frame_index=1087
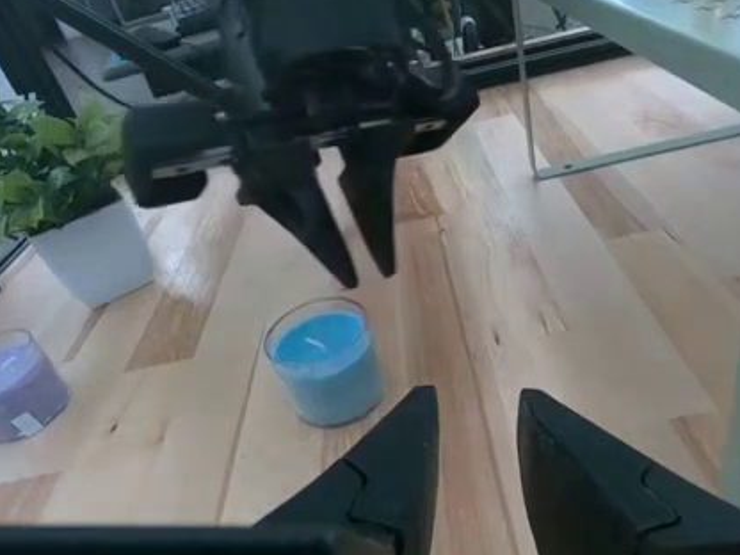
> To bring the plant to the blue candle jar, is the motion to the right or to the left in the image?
right
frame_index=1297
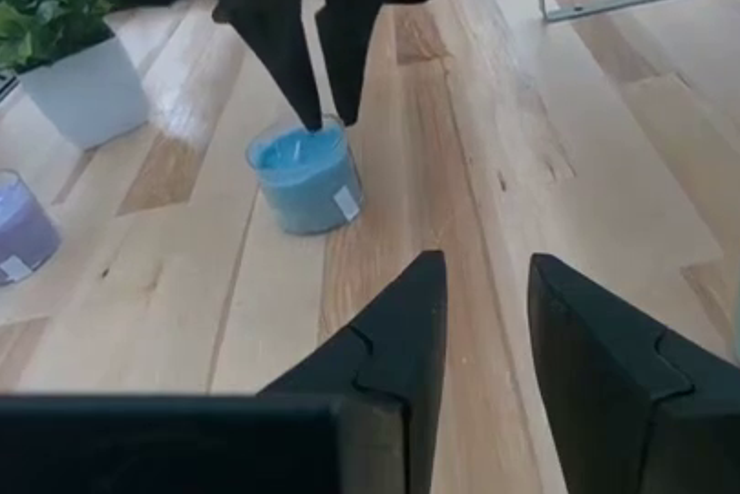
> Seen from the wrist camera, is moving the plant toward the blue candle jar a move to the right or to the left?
right
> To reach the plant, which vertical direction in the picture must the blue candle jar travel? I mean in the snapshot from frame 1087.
up
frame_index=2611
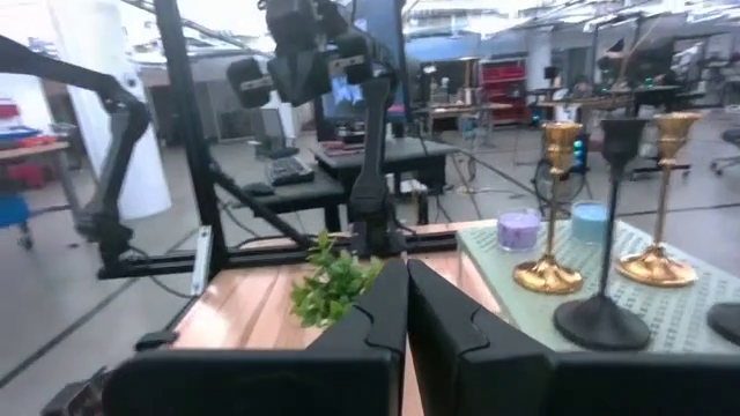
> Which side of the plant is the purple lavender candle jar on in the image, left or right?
right
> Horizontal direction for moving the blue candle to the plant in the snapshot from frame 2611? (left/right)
left
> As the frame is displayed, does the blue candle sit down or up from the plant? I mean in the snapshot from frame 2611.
up
